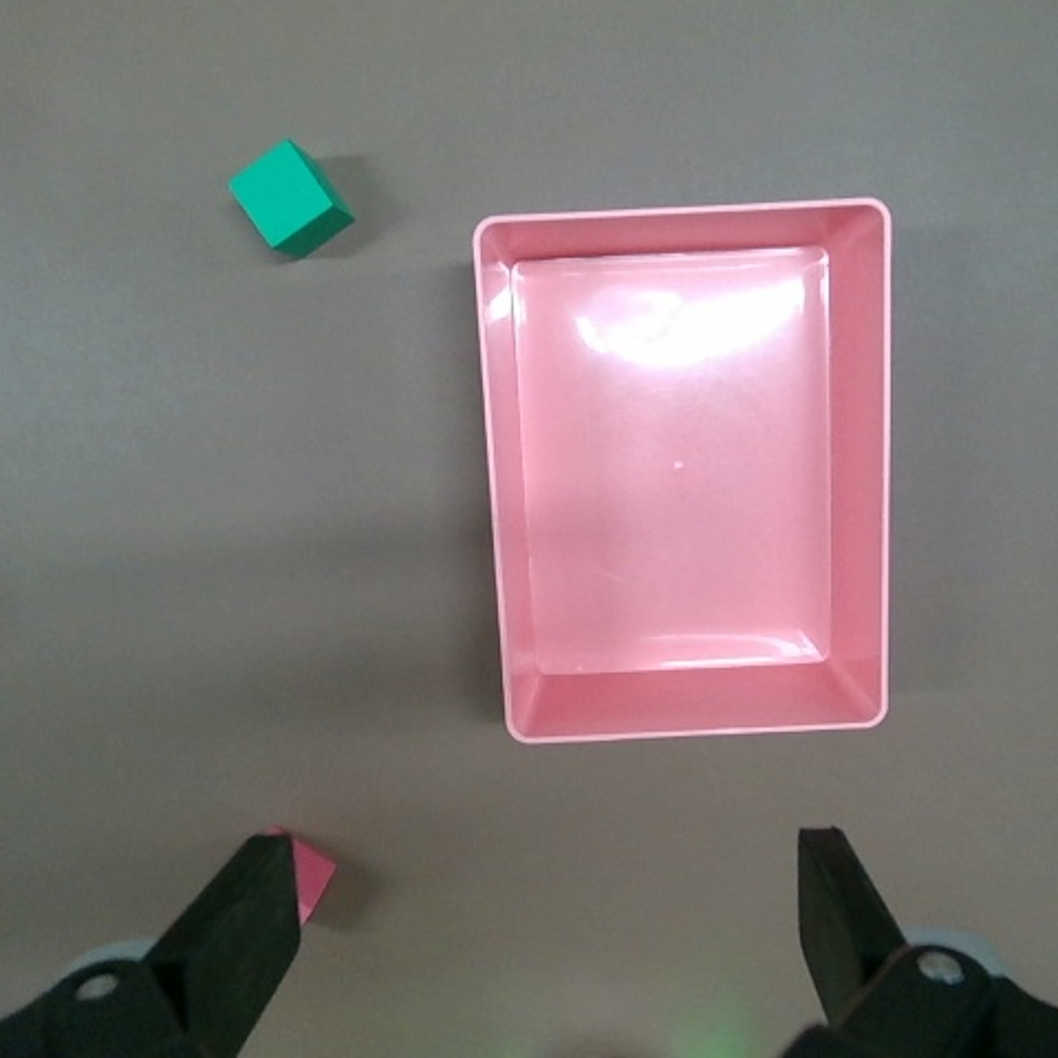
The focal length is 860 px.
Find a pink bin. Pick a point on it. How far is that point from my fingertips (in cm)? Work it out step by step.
Where the fingertips would meet: at (548, 843), depth: about 16.4 cm
Pink bin: at (851, 463), depth: about 57.3 cm
Forward = object depth - fingertip depth = 57.3 - 16.4 = 40.9 cm
Right of the fingertips: about 17.7 cm
Down from the fingertips: about -10.6 cm
Straight-line distance = sqrt(forward^2 + right^2 + down^2) = sqrt(40.9^2 + 17.7^2 + (-10.6)^2) = 45.8 cm
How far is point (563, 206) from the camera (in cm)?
58.3
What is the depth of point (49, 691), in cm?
64.2
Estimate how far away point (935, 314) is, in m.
0.594
